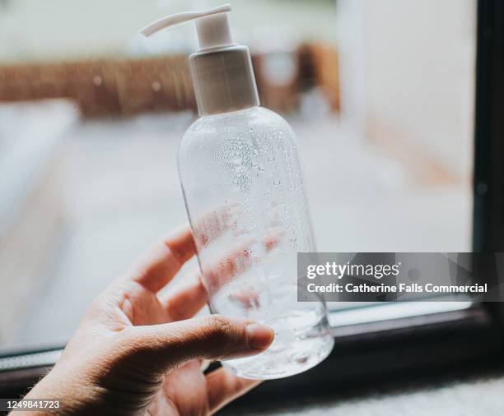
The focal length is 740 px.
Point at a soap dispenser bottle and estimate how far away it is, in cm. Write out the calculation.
Location: (246, 202)
Opposite edges: (203, 11), (286, 373)
Size in pixels = √((286 − 203)² + (373 − 11)²) = 371 px
Actual size ≈ 18.0 cm
Distance from the camera = focal length × actual size ÷ size in pixels = 740 × 18.0 ÷ 371 = 35.9 cm
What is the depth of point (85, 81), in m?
0.468
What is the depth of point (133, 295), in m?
0.377
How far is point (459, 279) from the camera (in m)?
0.423
